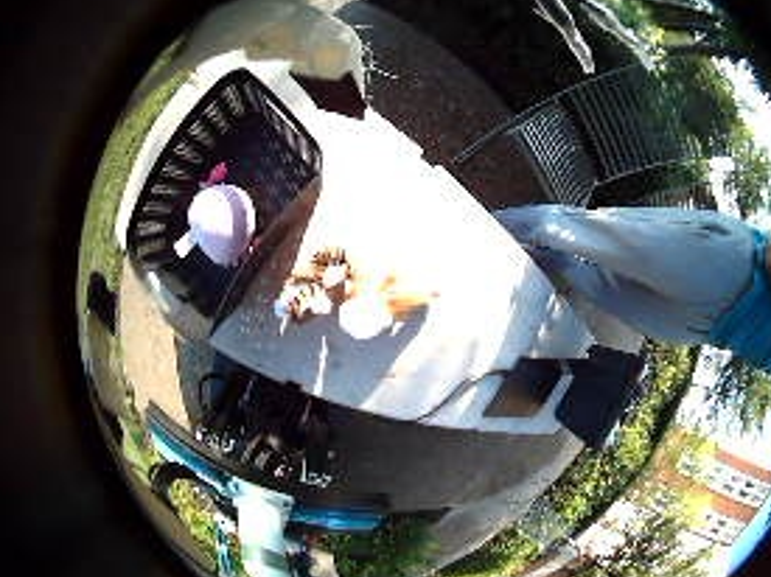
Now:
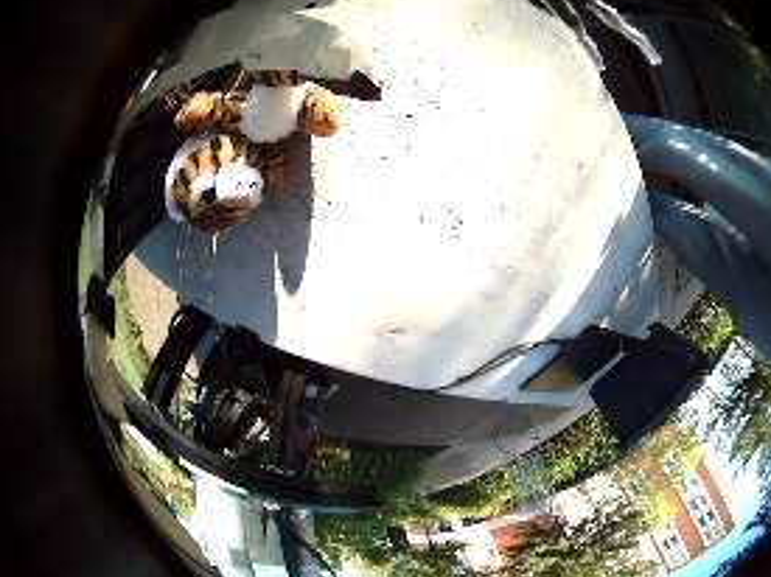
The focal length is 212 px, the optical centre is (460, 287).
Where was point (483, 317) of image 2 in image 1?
[441, 361]
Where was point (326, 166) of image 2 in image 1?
[354, 291]
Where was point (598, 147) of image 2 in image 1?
[488, 253]
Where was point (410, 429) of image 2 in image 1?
[407, 493]
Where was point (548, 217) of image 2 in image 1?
[465, 299]
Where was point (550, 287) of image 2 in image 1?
[479, 336]
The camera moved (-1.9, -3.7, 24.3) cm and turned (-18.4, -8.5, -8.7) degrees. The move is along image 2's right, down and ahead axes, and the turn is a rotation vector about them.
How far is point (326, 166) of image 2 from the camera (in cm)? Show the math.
Match in image 1: (354, 291)
Lens distortion: too large to triangulate
Estimated depth ≈ 15.7 cm
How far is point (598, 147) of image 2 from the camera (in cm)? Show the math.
Match in image 1: (488, 253)
Lens distortion: too large to triangulate
Estimated depth ≈ 22.3 cm
